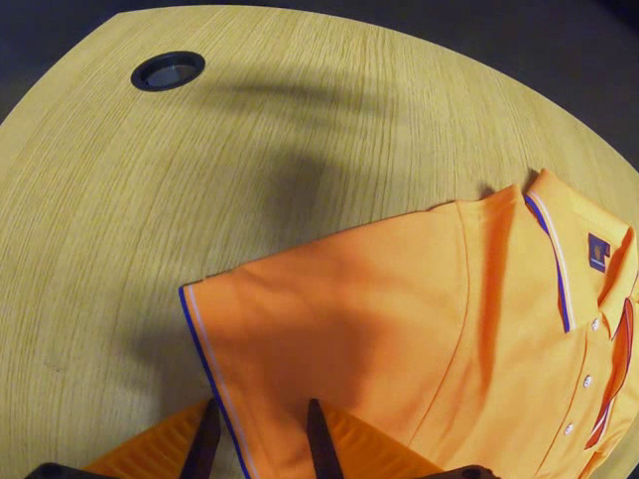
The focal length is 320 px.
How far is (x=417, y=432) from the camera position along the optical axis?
13.2 cm

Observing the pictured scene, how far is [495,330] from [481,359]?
19mm

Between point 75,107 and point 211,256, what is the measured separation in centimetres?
17.3

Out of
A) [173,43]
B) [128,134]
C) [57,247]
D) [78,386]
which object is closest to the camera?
[78,386]

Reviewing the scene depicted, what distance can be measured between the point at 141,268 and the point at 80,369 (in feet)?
0.234

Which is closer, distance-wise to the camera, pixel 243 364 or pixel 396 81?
pixel 243 364

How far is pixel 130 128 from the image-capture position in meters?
0.161

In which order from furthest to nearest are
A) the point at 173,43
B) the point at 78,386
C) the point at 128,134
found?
the point at 173,43 → the point at 128,134 → the point at 78,386

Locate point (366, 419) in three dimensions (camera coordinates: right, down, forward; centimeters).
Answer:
(2.7, 9.7, 13.1)

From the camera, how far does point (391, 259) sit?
0.157 meters

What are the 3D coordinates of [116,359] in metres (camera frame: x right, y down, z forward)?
(-0.098, 0.065, 0.121)

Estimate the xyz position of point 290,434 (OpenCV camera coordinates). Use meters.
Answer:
(-0.010, 0.104, 0.123)

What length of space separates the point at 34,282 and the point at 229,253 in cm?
11.9

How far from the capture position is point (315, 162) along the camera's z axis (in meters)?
0.168

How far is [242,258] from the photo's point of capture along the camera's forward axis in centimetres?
14.6

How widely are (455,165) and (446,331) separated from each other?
0.113m

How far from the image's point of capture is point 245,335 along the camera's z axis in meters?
0.135

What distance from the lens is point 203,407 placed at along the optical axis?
117 millimetres

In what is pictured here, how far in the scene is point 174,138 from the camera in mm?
162

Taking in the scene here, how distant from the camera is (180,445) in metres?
0.083

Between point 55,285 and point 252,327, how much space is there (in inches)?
4.47

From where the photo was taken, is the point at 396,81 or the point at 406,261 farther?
the point at 396,81

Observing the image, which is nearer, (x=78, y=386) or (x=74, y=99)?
(x=78, y=386)
